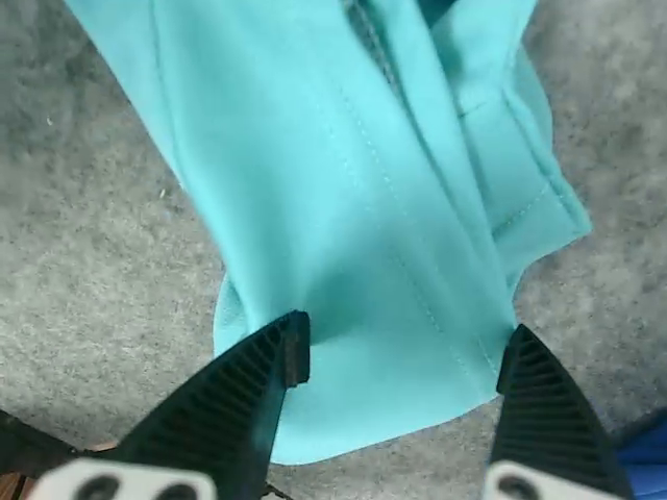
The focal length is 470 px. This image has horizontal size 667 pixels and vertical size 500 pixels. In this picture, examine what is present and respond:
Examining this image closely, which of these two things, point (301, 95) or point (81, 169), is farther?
point (81, 169)

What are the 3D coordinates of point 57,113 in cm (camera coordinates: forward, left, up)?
(15.3, 9.3, 4.5)

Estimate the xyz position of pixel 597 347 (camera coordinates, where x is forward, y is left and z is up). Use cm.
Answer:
(19.1, -10.3, -3.9)

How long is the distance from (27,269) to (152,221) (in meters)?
0.061

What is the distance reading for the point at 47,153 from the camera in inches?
6.34

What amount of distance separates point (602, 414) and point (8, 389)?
0.917 ft

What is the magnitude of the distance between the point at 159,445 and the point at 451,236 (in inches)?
3.28

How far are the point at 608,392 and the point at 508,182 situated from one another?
0.428 ft

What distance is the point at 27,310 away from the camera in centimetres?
20.0

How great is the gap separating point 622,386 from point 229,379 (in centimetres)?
17.8

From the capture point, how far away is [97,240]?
178 millimetres

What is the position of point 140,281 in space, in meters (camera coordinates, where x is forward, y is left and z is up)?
(0.188, 0.081, -0.012)

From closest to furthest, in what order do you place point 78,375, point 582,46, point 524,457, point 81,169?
1. point 524,457
2. point 582,46
3. point 81,169
4. point 78,375

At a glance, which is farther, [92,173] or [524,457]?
[92,173]

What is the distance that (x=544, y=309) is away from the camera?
0.183 m

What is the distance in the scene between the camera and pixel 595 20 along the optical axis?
13.1 centimetres

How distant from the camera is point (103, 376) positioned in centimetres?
21.8

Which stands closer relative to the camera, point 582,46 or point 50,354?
point 582,46

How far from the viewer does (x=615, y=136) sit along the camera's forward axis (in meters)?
0.147

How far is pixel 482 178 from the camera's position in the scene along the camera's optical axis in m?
0.127

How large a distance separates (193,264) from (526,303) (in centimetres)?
13.0

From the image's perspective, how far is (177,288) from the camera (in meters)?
0.188

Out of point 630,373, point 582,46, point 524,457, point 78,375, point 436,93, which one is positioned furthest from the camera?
point 78,375
